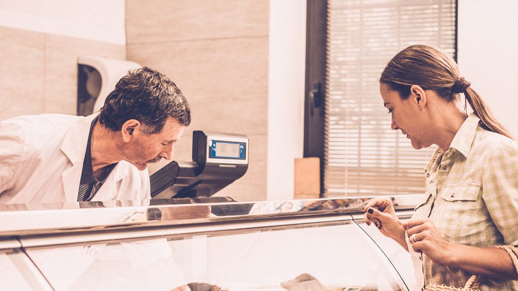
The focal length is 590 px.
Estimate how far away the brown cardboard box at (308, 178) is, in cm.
388.7
